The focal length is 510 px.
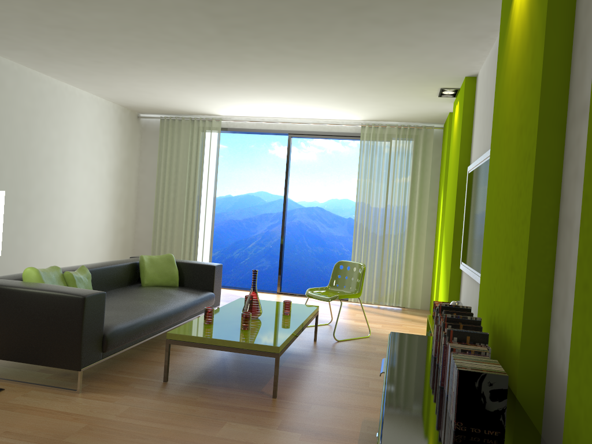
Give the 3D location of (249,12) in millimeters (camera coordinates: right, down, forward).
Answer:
(-330, -1487, 3637)

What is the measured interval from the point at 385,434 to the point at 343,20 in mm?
2959

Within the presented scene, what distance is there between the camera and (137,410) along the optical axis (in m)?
3.04

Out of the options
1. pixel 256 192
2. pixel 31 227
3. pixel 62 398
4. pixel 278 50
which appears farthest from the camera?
pixel 256 192

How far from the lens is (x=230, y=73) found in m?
5.30

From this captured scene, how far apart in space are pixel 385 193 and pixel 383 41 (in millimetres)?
3466

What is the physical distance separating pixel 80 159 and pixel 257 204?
7.42m

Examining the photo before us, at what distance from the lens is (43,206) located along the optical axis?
20.0 ft

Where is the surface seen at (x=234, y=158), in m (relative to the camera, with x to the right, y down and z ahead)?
(-1.65, -1.69, 13.72)

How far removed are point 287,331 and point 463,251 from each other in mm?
1772

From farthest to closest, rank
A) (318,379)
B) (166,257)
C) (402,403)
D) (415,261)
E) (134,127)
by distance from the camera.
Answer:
1. (134,127)
2. (415,261)
3. (166,257)
4. (318,379)
5. (402,403)

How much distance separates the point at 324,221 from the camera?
13845mm

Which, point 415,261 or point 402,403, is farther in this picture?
point 415,261

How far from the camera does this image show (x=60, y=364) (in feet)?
10.7

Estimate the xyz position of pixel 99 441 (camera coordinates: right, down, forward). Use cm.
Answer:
(-100, 112, 262)

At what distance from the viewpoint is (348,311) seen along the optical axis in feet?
22.1

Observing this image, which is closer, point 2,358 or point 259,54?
point 2,358

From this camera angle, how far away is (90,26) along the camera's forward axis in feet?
13.7

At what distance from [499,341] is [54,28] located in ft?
13.6

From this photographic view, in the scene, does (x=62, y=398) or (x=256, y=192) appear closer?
(x=62, y=398)

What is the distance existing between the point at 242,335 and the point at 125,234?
4913mm

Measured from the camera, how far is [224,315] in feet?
14.0

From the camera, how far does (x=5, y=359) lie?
3.34 m
